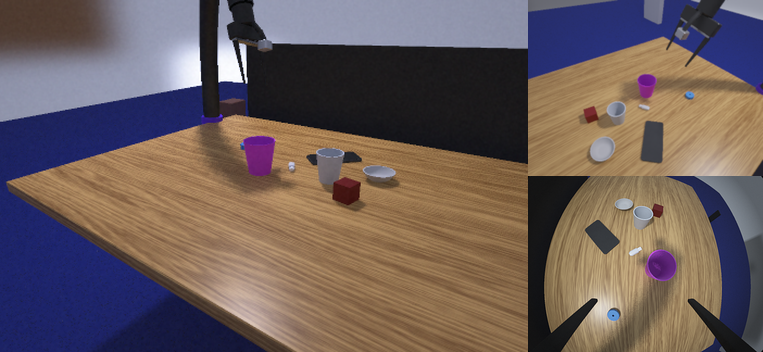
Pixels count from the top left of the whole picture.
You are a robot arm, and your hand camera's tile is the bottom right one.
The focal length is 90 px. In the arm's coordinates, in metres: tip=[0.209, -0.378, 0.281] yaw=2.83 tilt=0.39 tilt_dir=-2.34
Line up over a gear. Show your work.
Gear: at (611, 315)
Spot straight below the gripper: (630, 288)
Offset right in the picture ~ -0.065 m
Offset up in the picture ~ -0.092 m
Picture right, in the arm's axes = (cos(yaw), sin(yaw)) = (cos(2.83), sin(2.83)) = (-0.952, 0.307)
Picture up, in the arm's axes = (-sin(yaw), cos(yaw)) = (-0.307, -0.952)
Move = offset right * picture right + offset up * picture up = -0.065 * (-0.952, 0.307) + (-0.092) * (-0.307, -0.952) = (0.090, 0.068) m
Goal = tip + move = (0.209, -0.378) + (0.090, 0.068) = (0.299, -0.310) m
Length of the move = sqrt(0.090**2 + 0.068**2) = 0.113 m
Lined up to begin with (within 0.02 m)? 0.113 >= 0.02, so no
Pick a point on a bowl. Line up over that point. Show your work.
Bowl: at (623, 203)
Spot straight below the gripper: (630, 288)
Offset right in the picture ~ -0.055 m
Offset up in the picture ~ 0.368 m
Picture right, in the arm's axes = (cos(yaw), sin(yaw)) = (cos(2.83), sin(2.83)) = (-0.952, 0.307)
Picture up, in the arm's axes = (-sin(yaw), cos(yaw)) = (-0.307, -0.952)
Move = offset right * picture right + offset up * picture up = -0.055 * (-0.952, 0.307) + 0.368 * (-0.307, -0.952) = (-0.061, -0.367) m
Goal = tip + move = (0.209, -0.378) + (-0.061, -0.367) = (0.148, -0.745) m
Length of the move = sqrt((-0.061)**2 + (-0.367)**2) = 0.372 m
Lined up to begin with (within 0.02 m)? 0.372 >= 0.02, so no
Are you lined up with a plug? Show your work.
Plug: at (635, 251)
Spot straight below the gripper: (630, 288)
Offset right in the picture ~ 0.010 m
Offset up in the picture ~ 0.125 m
Picture right, in the arm's axes = (cos(yaw), sin(yaw)) = (cos(2.83), sin(2.83)) = (-0.952, 0.307)
Picture up, in the arm's axes = (-sin(yaw), cos(yaw)) = (-0.307, -0.952)
Move = offset right * picture right + offset up * picture up = 0.010 * (-0.952, 0.307) + 0.125 * (-0.307, -0.952) = (-0.048, -0.116) m
Goal = tip + move = (0.209, -0.378) + (-0.048, -0.116) = (0.161, -0.494) m
Length of the move = sqrt((-0.048)**2 + (-0.116)**2) = 0.126 m
Lined up (within 0.02 m)? 0.126 >= 0.02, so no
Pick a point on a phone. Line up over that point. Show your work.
Phone: at (601, 236)
Spot straight below the gripper: (630, 288)
Offset right in the picture ~ -0.116 m
Offset up in the picture ~ 0.177 m
Picture right, in the arm's axes = (cos(yaw), sin(yaw)) = (cos(2.83), sin(2.83)) = (-0.952, 0.307)
Picture up, in the arm's axes = (-sin(yaw), cos(yaw)) = (-0.307, -0.952)
Move = offset right * picture right + offset up * picture up = -0.116 * (-0.952, 0.307) + 0.177 * (-0.307, -0.952) = (0.056, -0.204) m
Goal = tip + move = (0.209, -0.378) + (0.056, -0.204) = (0.265, -0.582) m
Length of the move = sqrt(0.056**2 + (-0.204)**2) = 0.212 m
Lined up to begin with (within 0.02 m)? 0.212 >= 0.02, so no
